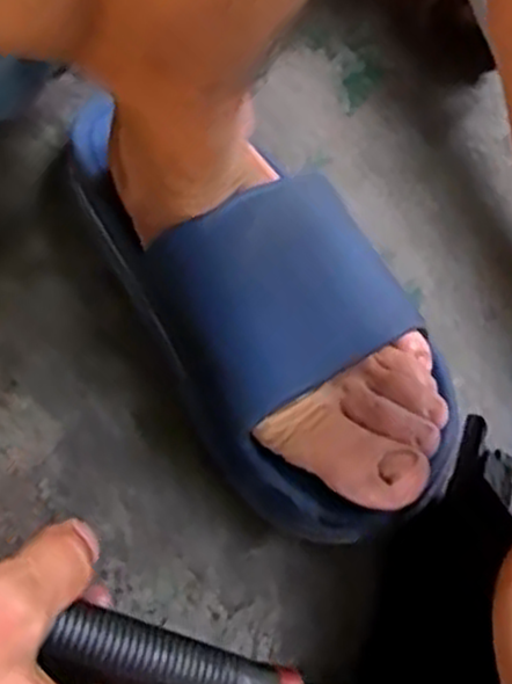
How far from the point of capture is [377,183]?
50.4 cm

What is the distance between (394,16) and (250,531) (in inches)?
12.86

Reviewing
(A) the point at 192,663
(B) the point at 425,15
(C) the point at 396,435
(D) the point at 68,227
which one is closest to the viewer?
(A) the point at 192,663

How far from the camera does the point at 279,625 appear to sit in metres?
0.402

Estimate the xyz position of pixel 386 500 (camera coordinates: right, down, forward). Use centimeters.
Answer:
(5.1, 6.2, 34.8)

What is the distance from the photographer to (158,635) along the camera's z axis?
0.321 m

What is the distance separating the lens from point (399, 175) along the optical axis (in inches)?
19.88

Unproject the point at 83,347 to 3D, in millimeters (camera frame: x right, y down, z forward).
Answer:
(-90, 3, 464)

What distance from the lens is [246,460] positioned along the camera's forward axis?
382 millimetres

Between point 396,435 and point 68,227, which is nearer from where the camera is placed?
point 396,435

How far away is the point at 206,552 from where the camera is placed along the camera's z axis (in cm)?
41.7

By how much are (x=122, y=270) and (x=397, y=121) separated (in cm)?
18.7

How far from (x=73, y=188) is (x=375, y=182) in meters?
0.169

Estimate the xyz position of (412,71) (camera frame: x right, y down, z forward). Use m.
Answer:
(0.094, -0.163, 0.535)

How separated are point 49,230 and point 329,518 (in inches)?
9.32

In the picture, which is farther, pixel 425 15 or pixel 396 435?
pixel 425 15

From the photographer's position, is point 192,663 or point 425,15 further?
point 425,15

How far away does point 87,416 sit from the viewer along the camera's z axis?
444 mm

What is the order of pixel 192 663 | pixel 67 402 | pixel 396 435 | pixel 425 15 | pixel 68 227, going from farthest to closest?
pixel 425 15
pixel 68 227
pixel 67 402
pixel 396 435
pixel 192 663

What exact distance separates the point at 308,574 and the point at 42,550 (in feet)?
0.518

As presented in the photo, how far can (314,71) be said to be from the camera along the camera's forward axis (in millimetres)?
537

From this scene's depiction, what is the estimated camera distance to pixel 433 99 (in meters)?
0.527

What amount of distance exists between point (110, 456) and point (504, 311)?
215 millimetres
